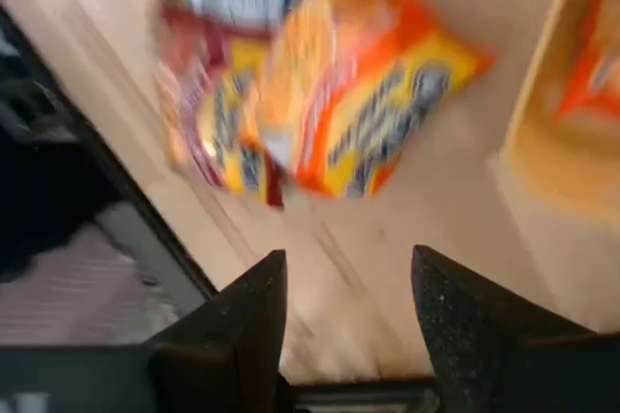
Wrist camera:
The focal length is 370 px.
1. Given a maximum fingertip travel of 9.6 cm, is the packet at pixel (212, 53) out of reach of the gripper?
Yes.
2. Toward which side of the frame must the orange chicken noodle pack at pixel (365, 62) be moved to get to the packet? Say left or right.
left
